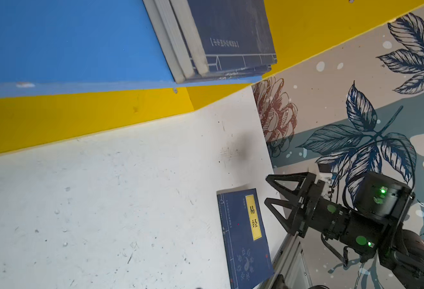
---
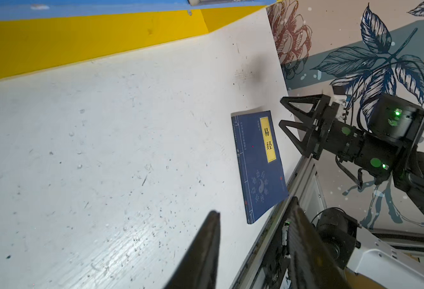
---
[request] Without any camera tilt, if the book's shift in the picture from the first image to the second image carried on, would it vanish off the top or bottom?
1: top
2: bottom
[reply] 1
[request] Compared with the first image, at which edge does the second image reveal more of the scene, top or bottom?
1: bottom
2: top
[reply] 1
